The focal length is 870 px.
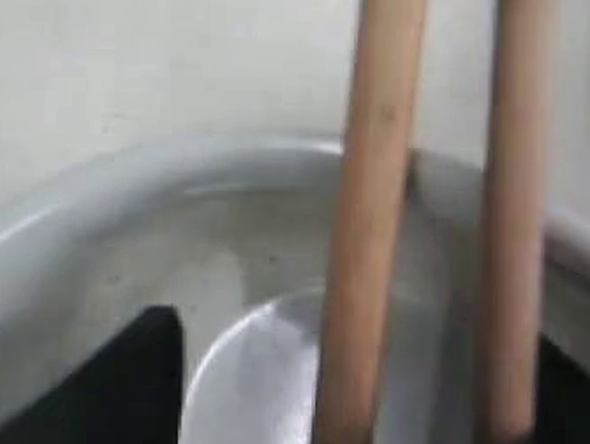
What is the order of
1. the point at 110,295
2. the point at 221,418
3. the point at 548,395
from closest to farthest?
1. the point at 548,395
2. the point at 110,295
3. the point at 221,418

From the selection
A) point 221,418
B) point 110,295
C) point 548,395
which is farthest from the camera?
point 221,418

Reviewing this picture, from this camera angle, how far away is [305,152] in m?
0.100

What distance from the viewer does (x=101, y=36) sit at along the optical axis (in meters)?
0.156

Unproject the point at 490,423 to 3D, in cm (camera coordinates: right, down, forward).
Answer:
(2.2, 2.3, 10.1)

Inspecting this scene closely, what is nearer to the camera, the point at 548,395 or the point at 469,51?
the point at 548,395

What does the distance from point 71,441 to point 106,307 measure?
0.050 m

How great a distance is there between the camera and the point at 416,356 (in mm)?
147

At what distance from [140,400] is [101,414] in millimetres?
12

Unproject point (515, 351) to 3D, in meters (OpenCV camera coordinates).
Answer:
(0.024, 0.014, 0.095)

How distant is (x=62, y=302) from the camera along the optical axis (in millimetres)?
121

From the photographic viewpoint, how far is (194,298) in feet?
0.478

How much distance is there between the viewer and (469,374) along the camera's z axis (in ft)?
0.475

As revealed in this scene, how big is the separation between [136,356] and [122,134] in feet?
0.222

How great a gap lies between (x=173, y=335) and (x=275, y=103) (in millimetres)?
52

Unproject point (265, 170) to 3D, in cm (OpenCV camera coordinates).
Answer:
(-0.4, -0.6, 10.4)

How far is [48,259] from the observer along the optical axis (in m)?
0.110

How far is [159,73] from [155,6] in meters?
0.012

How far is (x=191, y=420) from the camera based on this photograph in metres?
0.158

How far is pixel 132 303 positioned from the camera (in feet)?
0.447

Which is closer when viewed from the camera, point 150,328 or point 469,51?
point 150,328

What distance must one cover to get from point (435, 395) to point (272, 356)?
1.13 inches

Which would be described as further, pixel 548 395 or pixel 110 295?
pixel 110 295
